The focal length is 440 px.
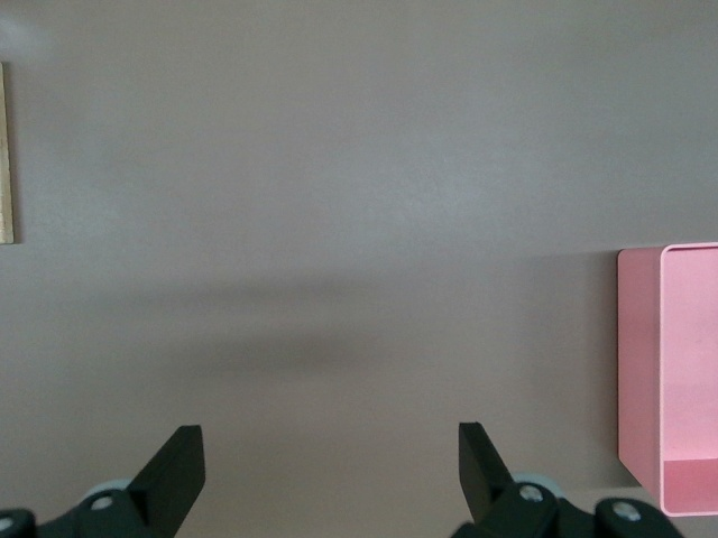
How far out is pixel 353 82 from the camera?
1.849 feet

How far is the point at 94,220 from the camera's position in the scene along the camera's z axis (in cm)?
58.5

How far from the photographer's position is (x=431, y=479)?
2.000 ft

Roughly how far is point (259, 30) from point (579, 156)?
44.9 cm

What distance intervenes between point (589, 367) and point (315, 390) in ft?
1.240

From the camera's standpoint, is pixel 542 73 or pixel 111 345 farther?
pixel 111 345

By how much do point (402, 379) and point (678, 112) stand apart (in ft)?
1.660

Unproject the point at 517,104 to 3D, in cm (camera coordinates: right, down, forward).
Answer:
(20.3, -21.7, 56.3)

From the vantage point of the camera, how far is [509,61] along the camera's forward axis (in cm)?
55.8

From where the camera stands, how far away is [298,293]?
1.934 feet

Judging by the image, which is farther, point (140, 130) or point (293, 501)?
point (293, 501)

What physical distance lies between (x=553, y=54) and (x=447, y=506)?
24.84 inches

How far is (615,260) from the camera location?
57.9 centimetres

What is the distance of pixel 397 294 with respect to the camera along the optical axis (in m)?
0.588

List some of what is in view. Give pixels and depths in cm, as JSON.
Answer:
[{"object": "bin", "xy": [672, 371], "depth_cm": 59.0}]

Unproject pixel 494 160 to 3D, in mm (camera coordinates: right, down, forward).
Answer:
(174, -145, 570)

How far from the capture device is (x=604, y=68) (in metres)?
0.558
